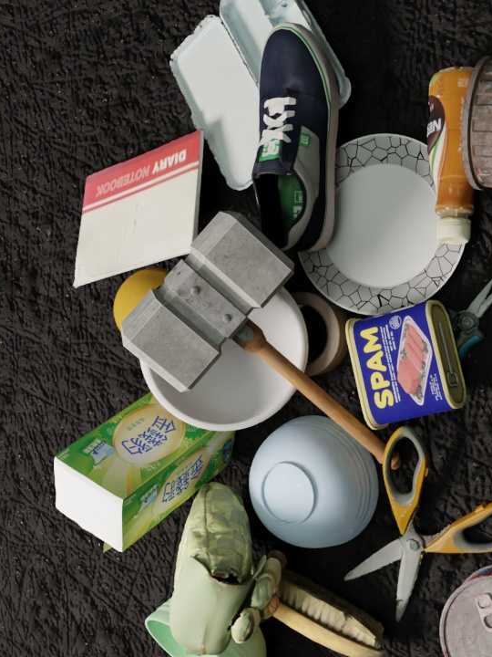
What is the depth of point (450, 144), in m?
0.787
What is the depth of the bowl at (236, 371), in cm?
90.0
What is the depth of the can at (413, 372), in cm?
84.1
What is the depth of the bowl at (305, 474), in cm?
91.3
